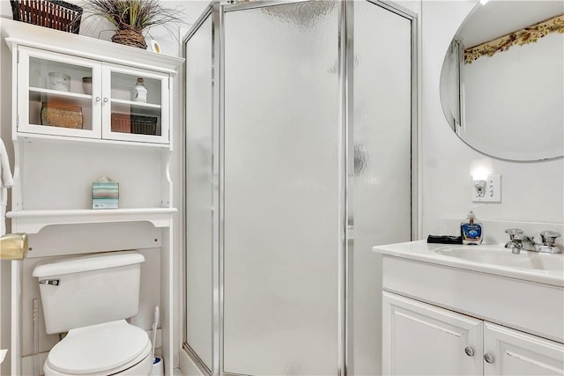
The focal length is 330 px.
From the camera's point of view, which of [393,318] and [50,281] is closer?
[393,318]

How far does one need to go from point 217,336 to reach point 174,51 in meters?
1.69

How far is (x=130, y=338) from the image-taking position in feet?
4.99

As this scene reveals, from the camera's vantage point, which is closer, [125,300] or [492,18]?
[492,18]

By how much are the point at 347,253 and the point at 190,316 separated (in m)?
1.12

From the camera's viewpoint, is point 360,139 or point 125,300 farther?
point 125,300

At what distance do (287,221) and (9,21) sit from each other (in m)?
1.51

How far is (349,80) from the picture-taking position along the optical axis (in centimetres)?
143

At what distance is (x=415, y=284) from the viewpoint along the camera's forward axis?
3.84 feet

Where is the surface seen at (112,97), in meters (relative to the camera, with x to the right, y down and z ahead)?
(-0.87, -0.46, 1.67)

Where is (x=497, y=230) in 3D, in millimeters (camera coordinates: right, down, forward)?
(906, 178, 1375)

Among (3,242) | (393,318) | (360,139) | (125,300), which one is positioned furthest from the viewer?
(125,300)

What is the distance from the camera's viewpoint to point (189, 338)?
201 centimetres

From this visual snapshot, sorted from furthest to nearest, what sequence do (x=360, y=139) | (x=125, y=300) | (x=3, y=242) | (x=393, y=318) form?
(x=125, y=300) → (x=360, y=139) → (x=393, y=318) → (x=3, y=242)

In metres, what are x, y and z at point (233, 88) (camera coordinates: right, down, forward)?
(-0.25, -0.50, 1.65)

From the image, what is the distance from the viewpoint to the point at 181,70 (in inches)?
80.7

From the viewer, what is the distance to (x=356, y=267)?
1.47 metres

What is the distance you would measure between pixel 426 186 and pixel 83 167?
6.01 feet

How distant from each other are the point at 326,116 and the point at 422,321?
90cm

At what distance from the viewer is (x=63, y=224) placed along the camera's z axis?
176 cm

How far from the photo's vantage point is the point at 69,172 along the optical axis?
1762 mm

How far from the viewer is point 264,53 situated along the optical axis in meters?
1.58

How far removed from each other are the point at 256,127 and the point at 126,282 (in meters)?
1.08
